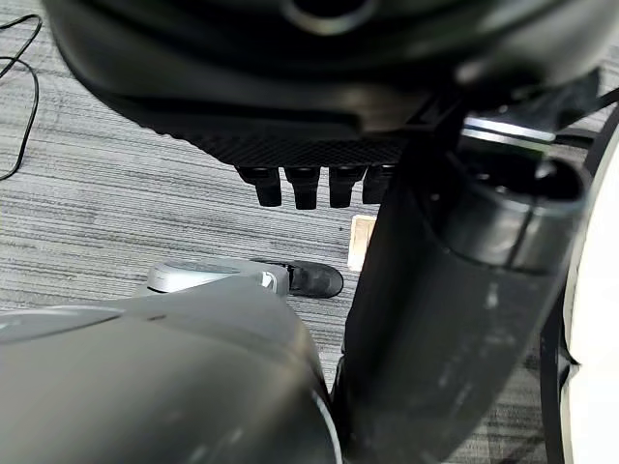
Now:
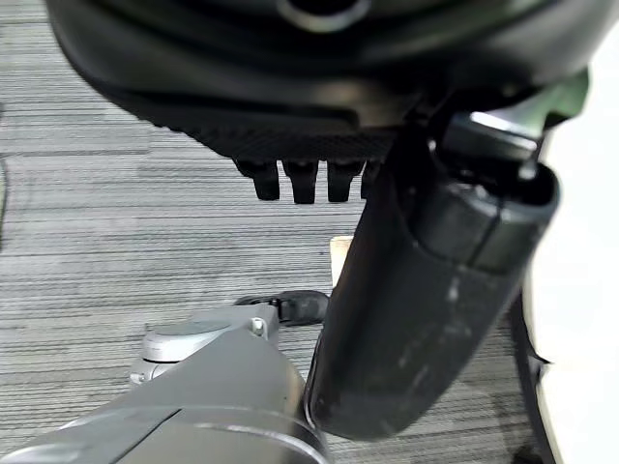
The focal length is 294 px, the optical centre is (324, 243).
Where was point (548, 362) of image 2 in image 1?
[577, 364]
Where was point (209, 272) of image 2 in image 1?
[225, 226]
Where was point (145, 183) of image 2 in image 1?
hidden
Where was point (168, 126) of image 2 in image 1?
on the gripper
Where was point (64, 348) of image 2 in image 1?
[71, 275]
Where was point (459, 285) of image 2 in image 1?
on the gripper
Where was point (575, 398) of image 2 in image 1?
[600, 406]
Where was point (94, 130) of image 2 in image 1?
hidden
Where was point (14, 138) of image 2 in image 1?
[54, 57]
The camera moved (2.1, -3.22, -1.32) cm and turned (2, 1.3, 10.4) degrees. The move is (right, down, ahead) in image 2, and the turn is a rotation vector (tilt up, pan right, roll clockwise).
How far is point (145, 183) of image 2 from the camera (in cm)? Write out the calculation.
In image 1: hidden, so can't triangulate
Depth ≈ 58.9 cm
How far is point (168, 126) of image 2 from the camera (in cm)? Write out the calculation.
In image 1: it moves with the camera, so can't triangulate
Depth ≈ 6.6 cm
